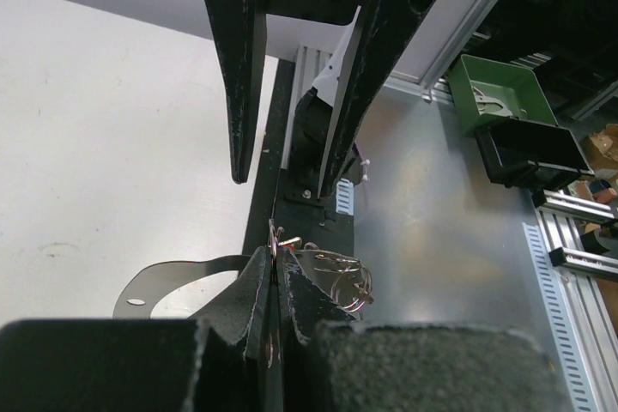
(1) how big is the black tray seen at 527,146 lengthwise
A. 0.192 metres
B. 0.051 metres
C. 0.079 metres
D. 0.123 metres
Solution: A
